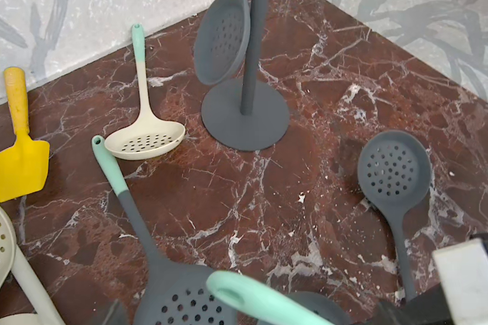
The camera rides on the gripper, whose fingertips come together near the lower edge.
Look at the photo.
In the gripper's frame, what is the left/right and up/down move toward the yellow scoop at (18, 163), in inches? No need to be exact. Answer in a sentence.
Go 12 inches to the left and 4 inches down.

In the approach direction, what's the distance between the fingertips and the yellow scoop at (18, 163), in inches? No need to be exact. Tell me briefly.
11 inches.

